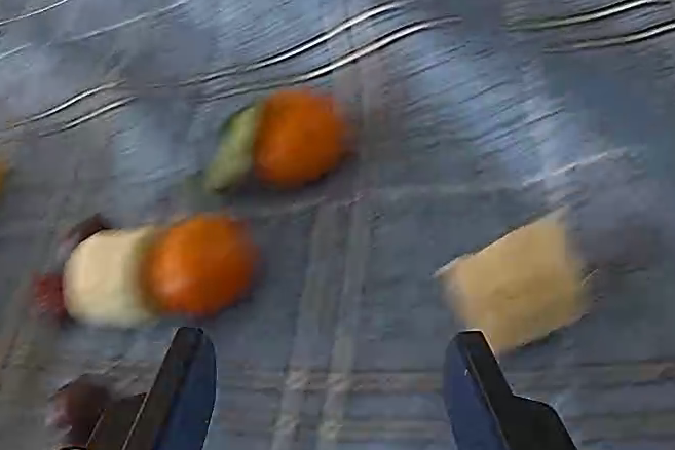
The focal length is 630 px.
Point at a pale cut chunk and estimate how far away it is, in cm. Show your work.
Position in the image: (515, 290)
Edge pixels: (457, 317), (579, 260)
Size in the image = √((579 − 457)² + (317 − 260)²) = 135 px
Real size ≈ 3.7 cm
Distance = focal length × real size ÷ size in the image = 630 × 3.7 ÷ 135 = 17.3 cm
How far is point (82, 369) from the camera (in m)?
0.234
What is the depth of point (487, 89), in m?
0.221
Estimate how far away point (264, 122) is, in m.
0.232
